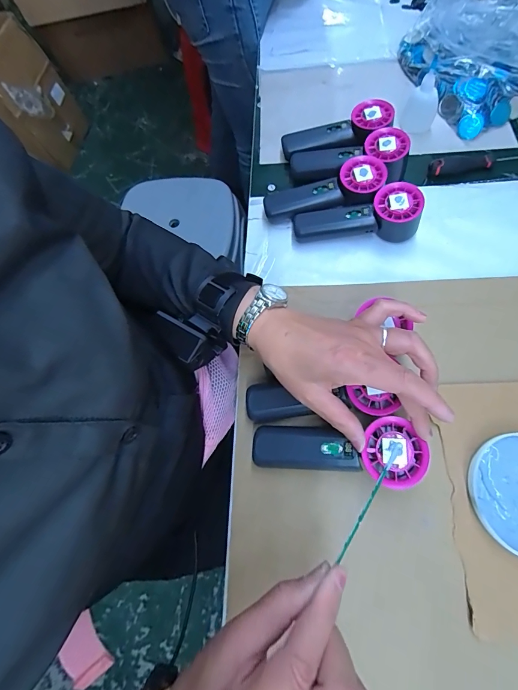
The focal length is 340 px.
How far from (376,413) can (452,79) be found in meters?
0.502

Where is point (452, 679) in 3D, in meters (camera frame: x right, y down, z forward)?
(0.159, 0.263, 0.297)

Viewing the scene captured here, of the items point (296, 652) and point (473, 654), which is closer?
point (296, 652)

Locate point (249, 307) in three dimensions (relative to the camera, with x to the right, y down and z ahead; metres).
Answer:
(-0.005, -0.037, 0.306)

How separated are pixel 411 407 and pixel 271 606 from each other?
16.5cm

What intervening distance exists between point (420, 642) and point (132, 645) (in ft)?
3.137

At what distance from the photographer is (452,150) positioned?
42.4 cm

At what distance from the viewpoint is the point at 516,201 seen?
15.45 inches

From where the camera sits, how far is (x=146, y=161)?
1470 millimetres

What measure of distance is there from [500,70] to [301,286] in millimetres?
454

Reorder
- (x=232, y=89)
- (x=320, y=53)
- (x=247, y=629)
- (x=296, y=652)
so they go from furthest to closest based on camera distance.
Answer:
(x=232, y=89) > (x=320, y=53) > (x=247, y=629) > (x=296, y=652)

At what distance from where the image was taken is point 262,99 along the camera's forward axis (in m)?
0.513

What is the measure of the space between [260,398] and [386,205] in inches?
10.35

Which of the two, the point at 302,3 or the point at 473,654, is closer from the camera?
the point at 473,654

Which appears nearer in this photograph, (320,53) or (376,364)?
(376,364)

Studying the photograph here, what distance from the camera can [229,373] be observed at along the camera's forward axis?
17.57 inches

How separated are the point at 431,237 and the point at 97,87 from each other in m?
1.921

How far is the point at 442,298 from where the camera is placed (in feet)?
1.221

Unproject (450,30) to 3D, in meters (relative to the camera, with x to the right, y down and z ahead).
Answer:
(0.288, -0.475, 0.417)

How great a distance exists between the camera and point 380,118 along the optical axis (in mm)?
395

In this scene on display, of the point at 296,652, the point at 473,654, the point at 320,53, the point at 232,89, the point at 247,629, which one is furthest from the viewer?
the point at 232,89

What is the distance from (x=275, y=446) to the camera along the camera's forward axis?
0.339 meters

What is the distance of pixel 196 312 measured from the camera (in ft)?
1.099
